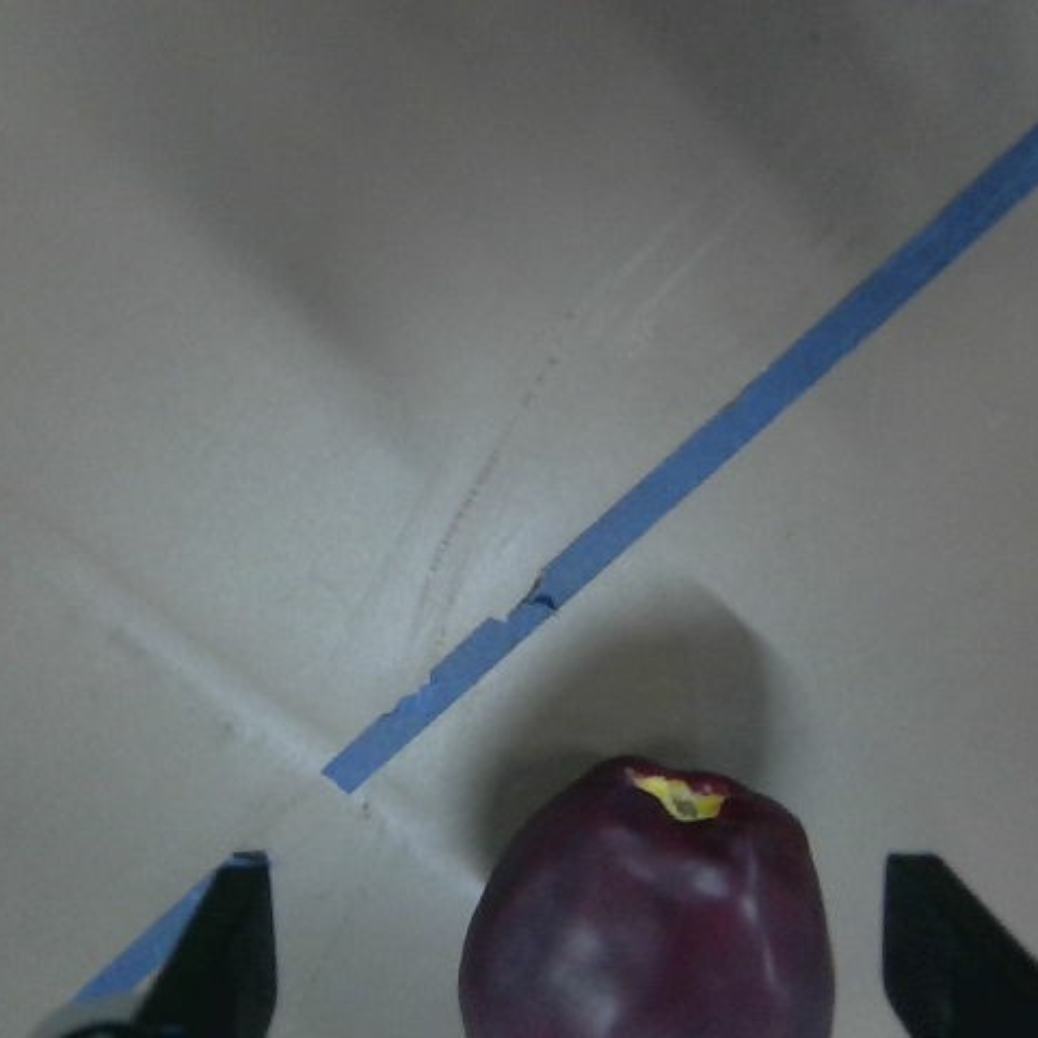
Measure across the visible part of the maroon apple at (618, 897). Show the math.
Actual size ≈ 7.0 cm
Edge pixels: (483, 897), (820, 897)
Size in the image = 820 - 483 = 337 px
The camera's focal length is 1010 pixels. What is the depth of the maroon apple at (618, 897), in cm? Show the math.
Depth = focal length * actual size / size in the image = 1010 * 7.0 / 337 = 21.0 cm
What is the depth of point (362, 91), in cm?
18.5
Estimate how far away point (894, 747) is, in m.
0.247
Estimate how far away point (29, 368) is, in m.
0.202
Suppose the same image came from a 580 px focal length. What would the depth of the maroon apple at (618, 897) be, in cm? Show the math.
Depth = focal length * actual size / size in the image = 580 * 7.0 / 337 = 12.0 cm
